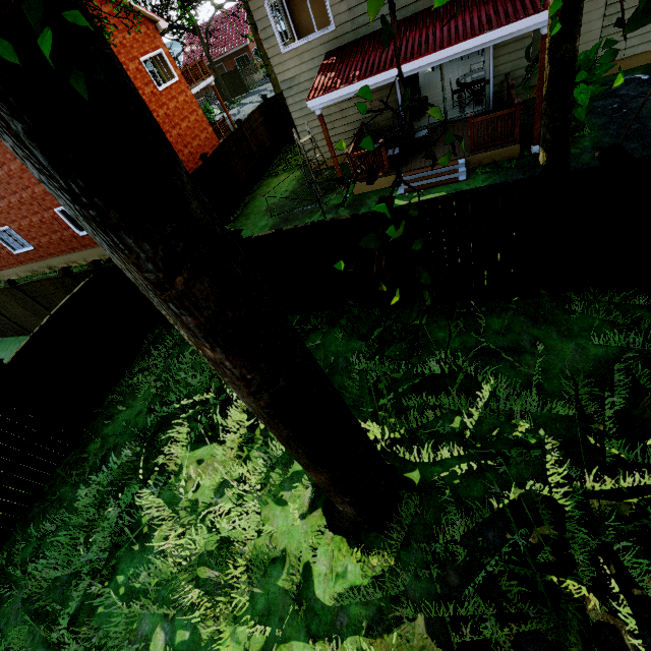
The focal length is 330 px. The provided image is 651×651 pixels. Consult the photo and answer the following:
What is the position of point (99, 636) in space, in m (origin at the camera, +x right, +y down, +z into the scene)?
(-3.41, 4.69, 4.91)

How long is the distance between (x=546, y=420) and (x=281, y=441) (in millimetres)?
3965

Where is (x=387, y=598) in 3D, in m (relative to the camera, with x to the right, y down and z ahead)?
(0.77, 3.41, 4.07)

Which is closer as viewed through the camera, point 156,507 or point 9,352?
point 156,507

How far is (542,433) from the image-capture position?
15.3 ft

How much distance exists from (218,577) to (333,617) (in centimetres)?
178

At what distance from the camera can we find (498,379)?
5.21 m

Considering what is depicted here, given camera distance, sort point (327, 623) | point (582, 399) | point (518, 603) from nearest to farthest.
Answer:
point (518, 603) → point (327, 623) → point (582, 399)

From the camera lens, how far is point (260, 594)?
457 cm

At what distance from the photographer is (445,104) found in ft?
37.0

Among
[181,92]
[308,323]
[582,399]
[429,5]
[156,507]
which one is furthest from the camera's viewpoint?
[181,92]

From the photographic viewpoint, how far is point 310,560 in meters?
4.62

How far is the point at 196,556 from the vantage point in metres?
5.20

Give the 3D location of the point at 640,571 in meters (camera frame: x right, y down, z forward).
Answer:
(3.31, 2.58, 3.42)

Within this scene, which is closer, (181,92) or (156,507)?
(156,507)

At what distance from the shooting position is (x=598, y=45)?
7.08m

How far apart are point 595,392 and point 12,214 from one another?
2226cm

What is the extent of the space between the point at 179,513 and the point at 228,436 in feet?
4.89

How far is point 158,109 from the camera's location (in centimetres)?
1664

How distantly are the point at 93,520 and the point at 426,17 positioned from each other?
1477cm

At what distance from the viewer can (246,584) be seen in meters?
4.59

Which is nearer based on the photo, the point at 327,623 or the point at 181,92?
the point at 327,623

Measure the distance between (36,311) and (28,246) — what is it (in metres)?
8.54
